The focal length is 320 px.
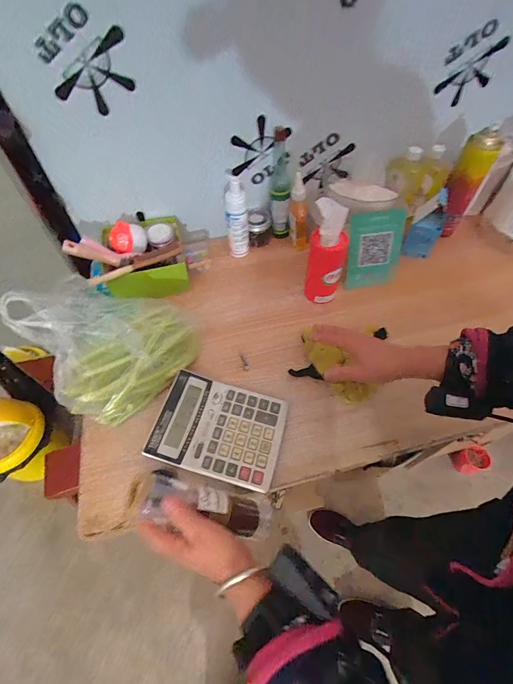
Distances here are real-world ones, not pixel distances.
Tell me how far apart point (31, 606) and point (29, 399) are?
23.77 inches

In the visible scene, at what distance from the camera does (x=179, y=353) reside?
21.98 inches

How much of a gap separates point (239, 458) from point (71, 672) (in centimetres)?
90.4

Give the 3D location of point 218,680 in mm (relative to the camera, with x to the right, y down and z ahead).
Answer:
(-91, 810, 767)

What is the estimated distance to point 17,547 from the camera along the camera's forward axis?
1.054 metres

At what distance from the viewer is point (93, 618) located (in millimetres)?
915

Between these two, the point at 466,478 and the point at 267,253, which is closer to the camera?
the point at 267,253

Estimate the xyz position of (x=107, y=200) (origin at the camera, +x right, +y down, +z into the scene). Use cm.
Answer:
(-32.1, -30.3, 69.0)

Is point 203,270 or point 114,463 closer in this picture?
point 114,463

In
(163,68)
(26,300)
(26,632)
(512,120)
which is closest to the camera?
(26,300)

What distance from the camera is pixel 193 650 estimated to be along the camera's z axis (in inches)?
36.14

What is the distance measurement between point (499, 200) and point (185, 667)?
58.10 inches

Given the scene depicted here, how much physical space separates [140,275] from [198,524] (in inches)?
18.30

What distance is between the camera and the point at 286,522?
107.4 cm

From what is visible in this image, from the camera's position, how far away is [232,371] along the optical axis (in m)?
0.592

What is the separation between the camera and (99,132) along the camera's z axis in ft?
1.961

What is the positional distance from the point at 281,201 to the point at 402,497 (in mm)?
1034

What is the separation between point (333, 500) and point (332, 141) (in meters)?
1.101

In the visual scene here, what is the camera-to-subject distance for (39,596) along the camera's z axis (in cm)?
95.9

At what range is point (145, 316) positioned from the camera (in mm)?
572

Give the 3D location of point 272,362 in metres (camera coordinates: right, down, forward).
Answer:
(0.030, 0.039, 0.605)

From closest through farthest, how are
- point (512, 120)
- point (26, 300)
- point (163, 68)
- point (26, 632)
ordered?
point (26, 300) → point (163, 68) → point (512, 120) → point (26, 632)

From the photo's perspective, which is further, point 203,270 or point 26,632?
point 26,632
